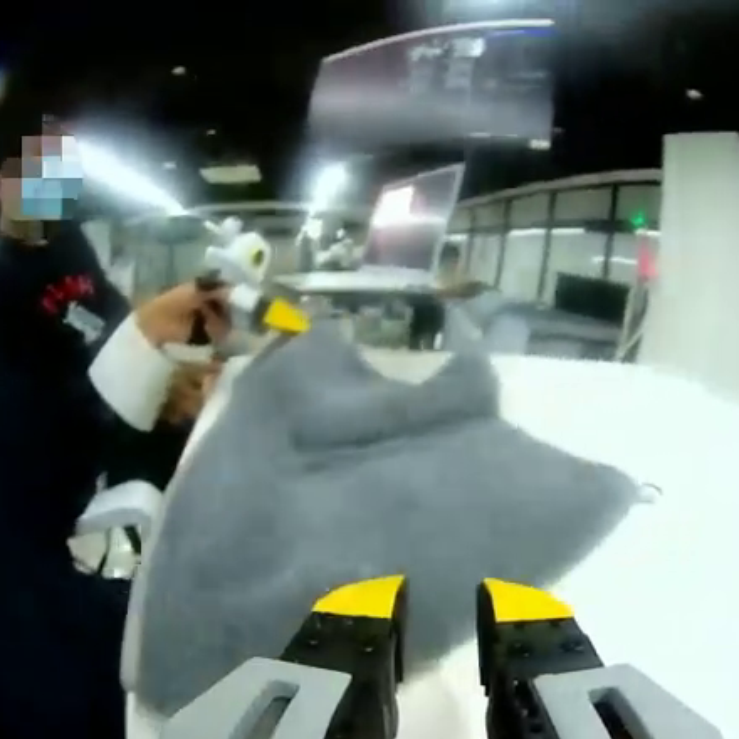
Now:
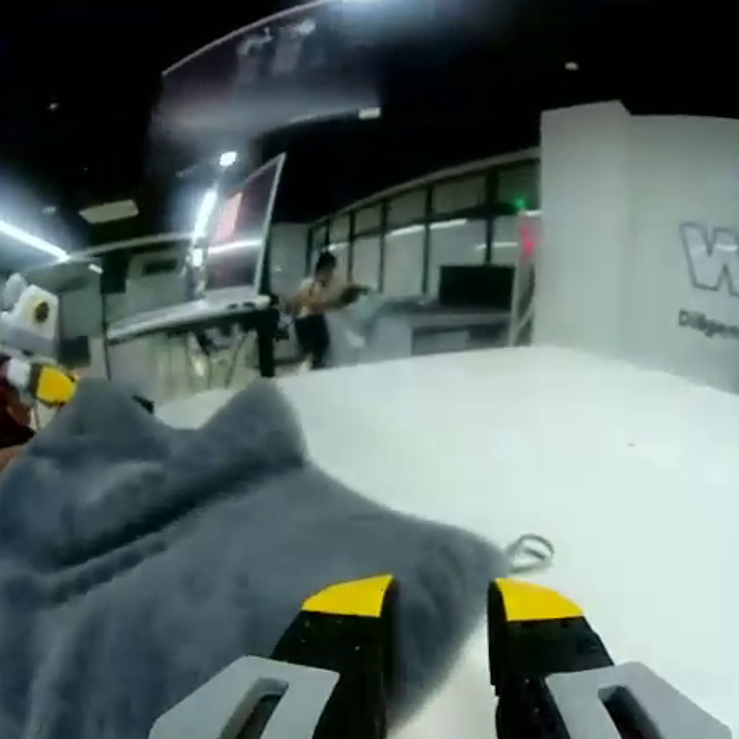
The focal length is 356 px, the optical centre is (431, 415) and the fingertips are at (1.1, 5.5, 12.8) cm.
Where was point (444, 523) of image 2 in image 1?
[612, 466]
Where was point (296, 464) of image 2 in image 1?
[489, 418]
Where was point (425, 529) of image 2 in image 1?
[598, 470]
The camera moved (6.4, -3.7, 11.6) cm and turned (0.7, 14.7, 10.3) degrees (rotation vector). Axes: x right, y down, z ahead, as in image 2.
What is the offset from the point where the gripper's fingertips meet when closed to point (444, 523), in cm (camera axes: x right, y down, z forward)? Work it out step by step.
Same point in image 1: (612, 466)
Lens distortion: noticeable, but triangulation still works here
With the camera's turn undone = (612, 466) rotated by (-0.7, -14.7, -10.3) degrees = (515, 443)
Parallax in y = 443 - 523 = -80 px
Pixels from centre = 443 - 415 = 28 px
Depth = (focal length * move down - pixels from centre * move ahead) / parallax = (356 * (-3.7) - 28 * 11.6) / (-80) = (-1317.2 - 324.8) / (-80) = -1642 / (-80) = 20.5 cm
Right of the camera ~ 0.8 cm
Down from the camera ~ 6.4 cm
Offset = (right, down, depth) - fingertips = (0.8, 6.4, 20.5) - (1.1, 5.5, 12.8) = (-0.3, 0.9, 7.7) cm
Would the fingertips close on that exact spot? no
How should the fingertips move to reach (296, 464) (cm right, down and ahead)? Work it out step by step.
Same point in image 1: (489, 418)
Lens distortion: too large to triangulate
Depth ~ 24.8 cm
Right of the camera ~ -10.0 cm
Down from the camera ~ 3.6 cm
Offset = (right, down, depth) - fingertips = (-10.0, 3.6, 24.8) - (1.1, 5.5, 12.8) = (-11.1, -1.9, 12.0) cm
Would the fingertips close on that exact spot? no
